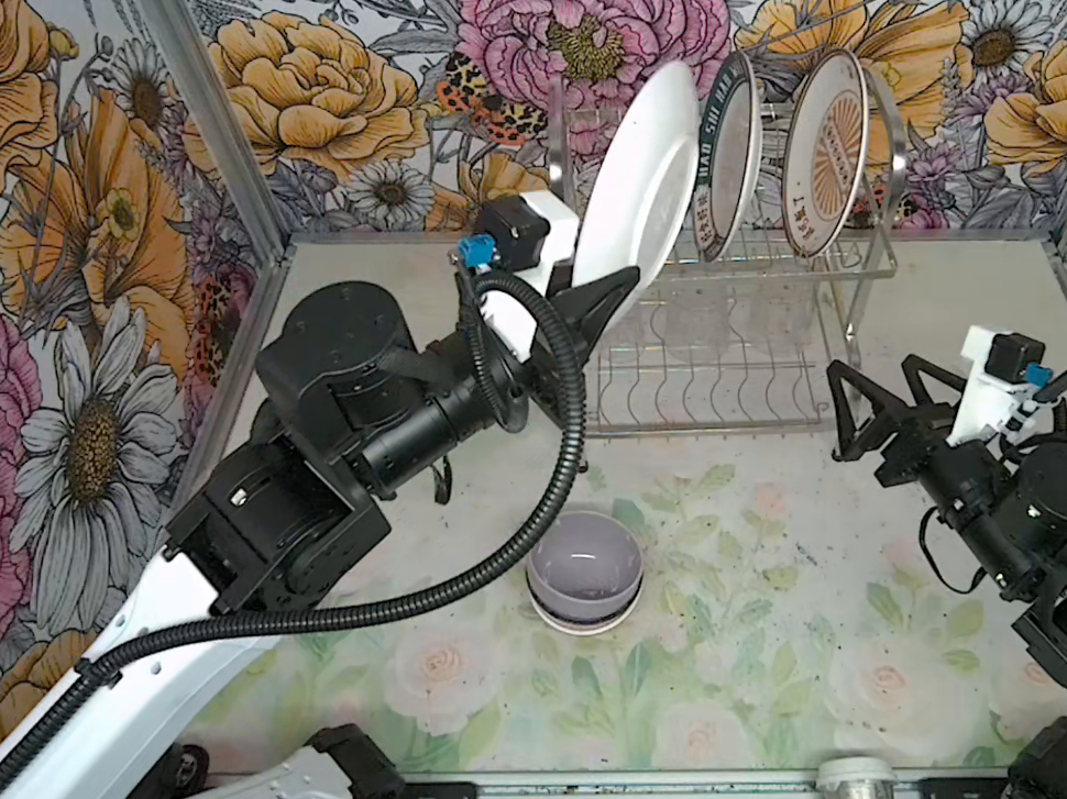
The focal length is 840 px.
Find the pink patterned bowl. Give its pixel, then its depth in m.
(565, 627), 0.807 m
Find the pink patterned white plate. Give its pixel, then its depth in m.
(821, 148), 0.863 m
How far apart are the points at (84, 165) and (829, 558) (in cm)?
89.1
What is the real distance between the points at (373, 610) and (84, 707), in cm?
15.1
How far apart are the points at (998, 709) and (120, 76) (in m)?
1.14
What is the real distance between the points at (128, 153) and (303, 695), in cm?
61.4
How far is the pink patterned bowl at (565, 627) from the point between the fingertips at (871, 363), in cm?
38.6
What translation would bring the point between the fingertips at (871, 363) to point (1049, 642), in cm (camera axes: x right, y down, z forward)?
7.2, 17.4, -16.4
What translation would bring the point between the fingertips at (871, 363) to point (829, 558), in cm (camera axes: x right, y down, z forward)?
1.2, 22.9, 21.2
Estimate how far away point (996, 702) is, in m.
0.83
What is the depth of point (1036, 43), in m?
1.06
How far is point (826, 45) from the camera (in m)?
1.05
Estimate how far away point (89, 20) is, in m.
0.87
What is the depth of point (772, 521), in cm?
95.3
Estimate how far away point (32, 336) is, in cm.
78.4
